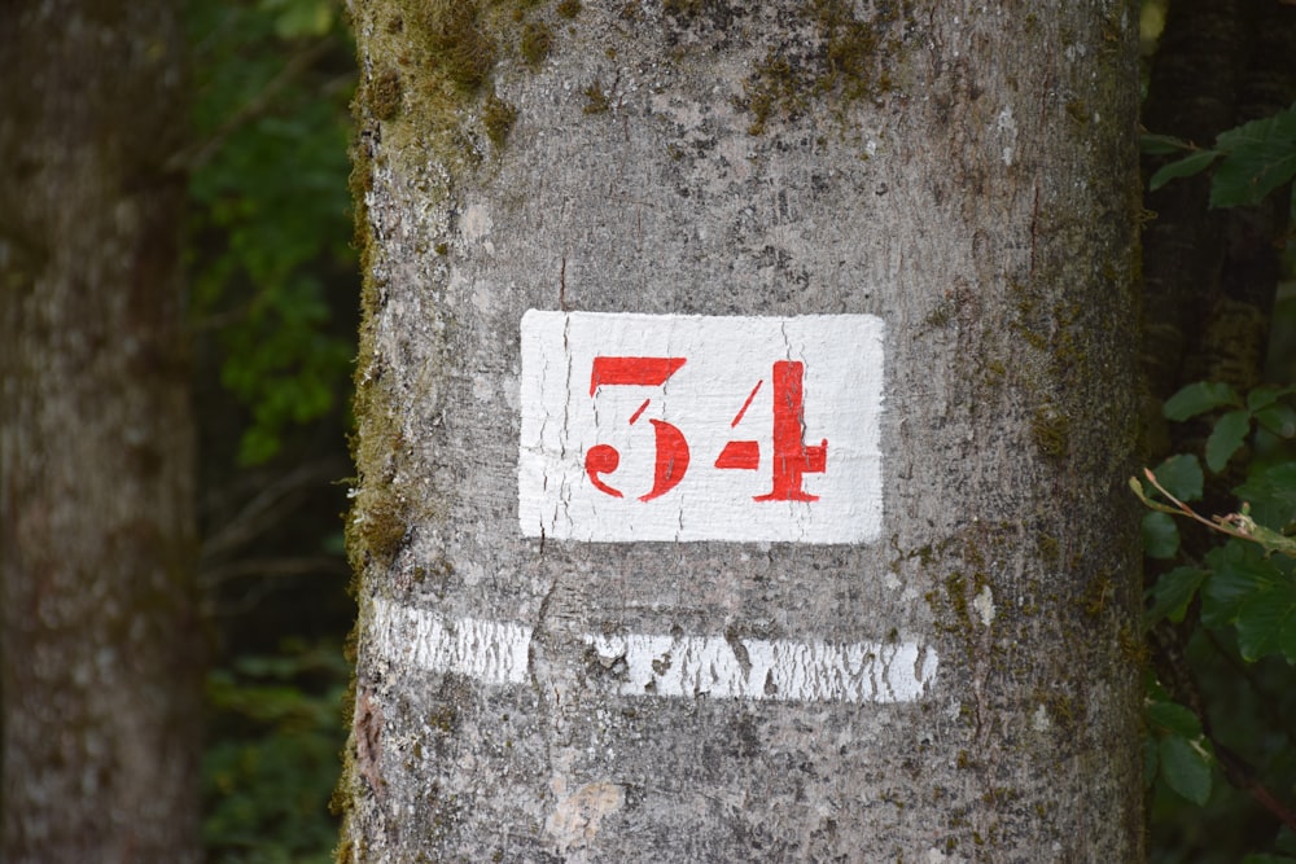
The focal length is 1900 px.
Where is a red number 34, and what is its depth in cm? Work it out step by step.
Pixel: (732, 452)
Endpoints: (590, 395), (826, 447)
Apparent span = √((826 - 590)² + (447 - 395)²) = 242 px
Actual span ≈ 12.1 cm
Depth = focal length · actual span / apparent span = 1900 · 12.1 / 242 = 95.0 cm
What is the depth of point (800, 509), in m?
0.952
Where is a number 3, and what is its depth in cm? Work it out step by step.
Pixel: (661, 428)
Endpoints: (633, 358), (647, 500)
Apparent span = √((647 - 633)² + (500 - 358)²) = 143 px
Actual span ≈ 7.2 cm
Depth = focal length · actual span / apparent span = 1900 · 7.2 / 143 = 95.7 cm
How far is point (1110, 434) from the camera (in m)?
1.023
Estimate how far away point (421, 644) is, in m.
1.009
